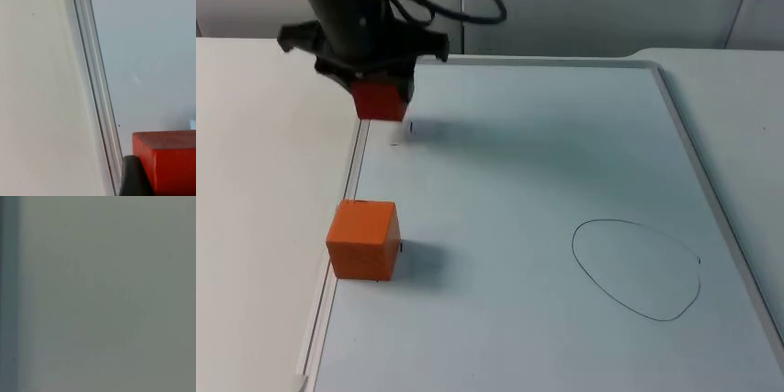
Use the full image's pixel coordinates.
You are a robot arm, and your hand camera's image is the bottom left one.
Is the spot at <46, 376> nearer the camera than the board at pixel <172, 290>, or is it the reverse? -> The spot at <46, 376> is closer to the camera.
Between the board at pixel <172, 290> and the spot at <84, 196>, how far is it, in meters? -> 0.162 m
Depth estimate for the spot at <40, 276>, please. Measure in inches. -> Around 19.5 in.
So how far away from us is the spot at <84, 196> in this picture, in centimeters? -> Around 57.9 cm.
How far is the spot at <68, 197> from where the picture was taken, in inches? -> I'd say 22.7 in.
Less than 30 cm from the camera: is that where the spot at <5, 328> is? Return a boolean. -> False
